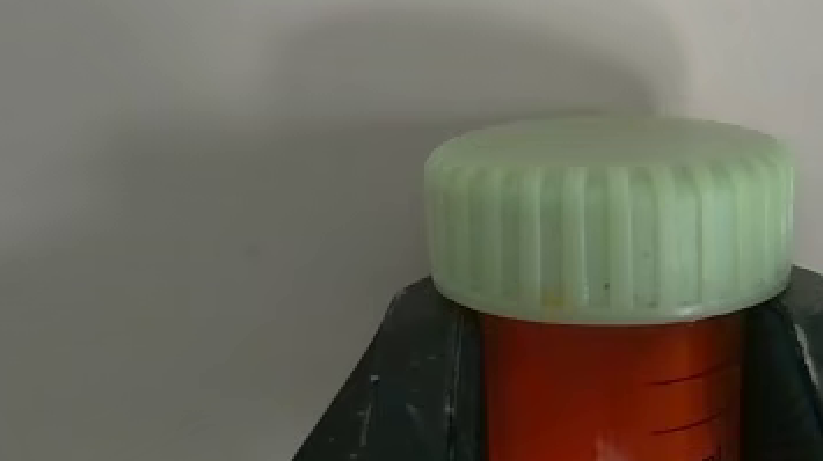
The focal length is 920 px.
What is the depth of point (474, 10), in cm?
9.7
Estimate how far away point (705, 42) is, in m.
0.101
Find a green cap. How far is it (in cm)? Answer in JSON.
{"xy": [566, 221], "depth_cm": 7.2}
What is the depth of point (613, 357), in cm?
7.9
